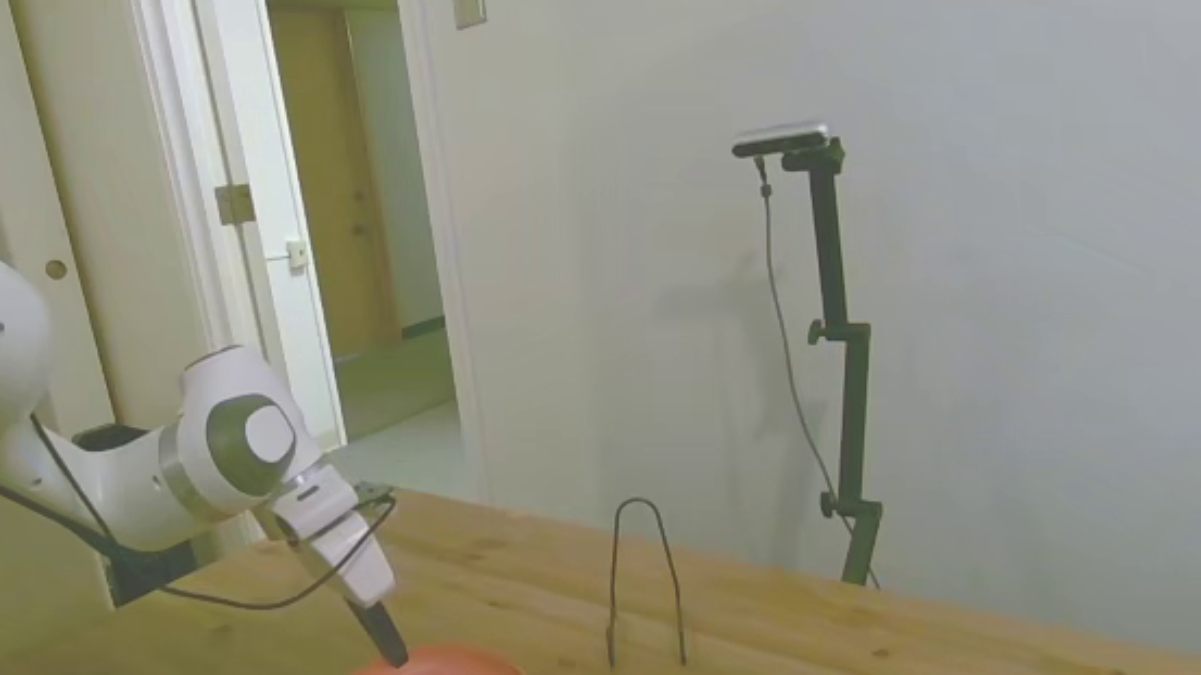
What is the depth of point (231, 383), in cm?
73.1
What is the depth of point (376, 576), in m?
0.741
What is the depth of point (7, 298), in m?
0.503
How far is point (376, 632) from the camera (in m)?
0.828
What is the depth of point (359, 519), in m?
0.746
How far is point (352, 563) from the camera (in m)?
0.734
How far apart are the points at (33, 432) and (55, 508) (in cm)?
6.3
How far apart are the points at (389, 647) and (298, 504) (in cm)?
19.0
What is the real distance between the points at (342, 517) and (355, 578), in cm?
5.5
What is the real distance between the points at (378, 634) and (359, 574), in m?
0.124
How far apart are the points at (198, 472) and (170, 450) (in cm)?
3.2
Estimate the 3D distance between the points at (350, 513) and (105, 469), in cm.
20.4
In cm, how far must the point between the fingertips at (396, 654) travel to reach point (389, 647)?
1.8
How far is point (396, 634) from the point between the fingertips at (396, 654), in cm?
2.5
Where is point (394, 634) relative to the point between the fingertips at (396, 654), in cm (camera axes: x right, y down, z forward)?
-0.1, -2.3, -1.2
